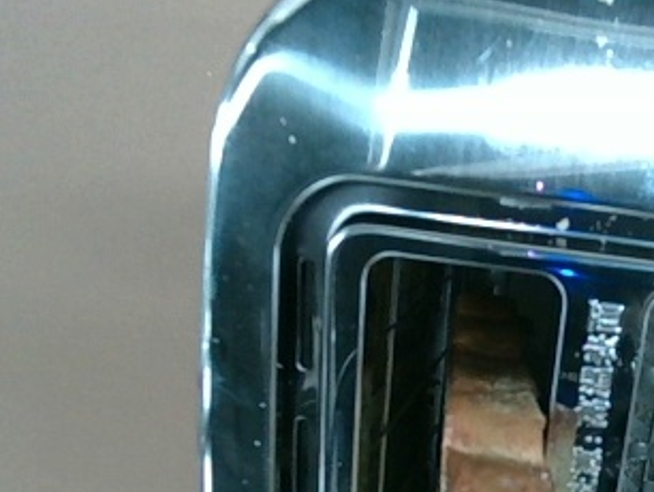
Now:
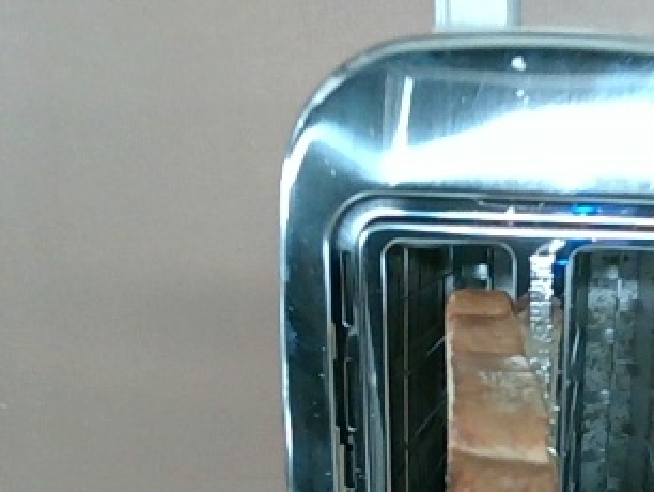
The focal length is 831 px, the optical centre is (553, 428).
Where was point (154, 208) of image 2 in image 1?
[80, 145]
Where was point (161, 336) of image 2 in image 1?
[82, 307]
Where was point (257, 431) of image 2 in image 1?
[197, 431]
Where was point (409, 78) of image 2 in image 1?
[421, 8]
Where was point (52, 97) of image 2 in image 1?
out of view
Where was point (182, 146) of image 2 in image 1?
[119, 68]
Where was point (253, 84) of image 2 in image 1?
out of view
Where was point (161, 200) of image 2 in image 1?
[89, 135]
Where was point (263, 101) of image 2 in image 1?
[228, 20]
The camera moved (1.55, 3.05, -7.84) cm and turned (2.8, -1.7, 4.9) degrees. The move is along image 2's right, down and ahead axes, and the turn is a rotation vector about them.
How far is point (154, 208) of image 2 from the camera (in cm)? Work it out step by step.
Same point in image 1: (80, 145)
Lens distortion: small
With the camera's turn undone = (80, 145) rotated by (-2.8, 1.7, -4.9) degrees = (98, 233)
Shift in x = 98 - 154 = -56 px
Pixels from centre = 98 - 553 = -455 px
Depth = (focal length · move right - pixels from centre · move ahead) / shift = (831 · 1.55 - (-455) · (-7.84)) / (-56) = (1288.05 - 3567.2) / (-56) = -2279.15 / (-56) = 40.7 cm
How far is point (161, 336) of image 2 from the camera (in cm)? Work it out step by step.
Same point in image 1: (82, 307)
Lens distortion: small
With the camera's turn undone = (82, 307) rotated by (-2.8, 1.7, -4.9) degrees = (109, 388)
Shift in x = 109 - 161 = -52 px
Pixels from centre = 109 - 553 = -444 px
Depth = (focal length · move right - pixels from centre · move ahead) / shift = (831 · 1.55 - (-444) · (-7.84)) / (-52) = (1288.05 - 3480.96) / (-52) = -2192.91 / (-52) = 42.2 cm
